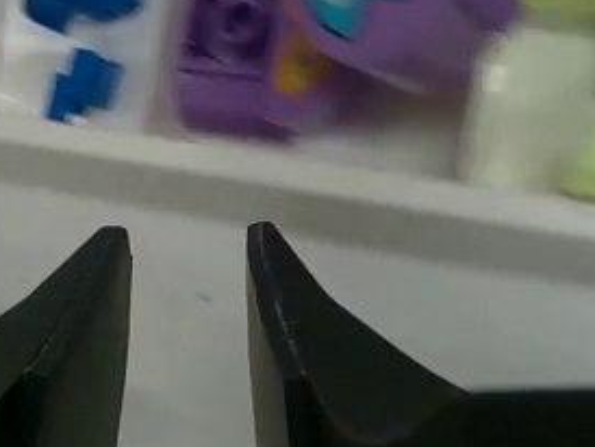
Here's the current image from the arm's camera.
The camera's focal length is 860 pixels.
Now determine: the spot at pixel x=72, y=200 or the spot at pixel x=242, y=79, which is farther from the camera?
spot at pixel x=72, y=200
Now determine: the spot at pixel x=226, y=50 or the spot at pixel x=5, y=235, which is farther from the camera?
spot at pixel x=5, y=235
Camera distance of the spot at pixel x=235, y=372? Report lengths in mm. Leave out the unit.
258
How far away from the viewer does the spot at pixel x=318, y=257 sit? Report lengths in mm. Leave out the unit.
252
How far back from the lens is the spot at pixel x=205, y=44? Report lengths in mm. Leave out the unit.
240
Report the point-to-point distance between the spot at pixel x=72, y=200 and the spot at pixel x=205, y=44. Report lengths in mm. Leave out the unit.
75
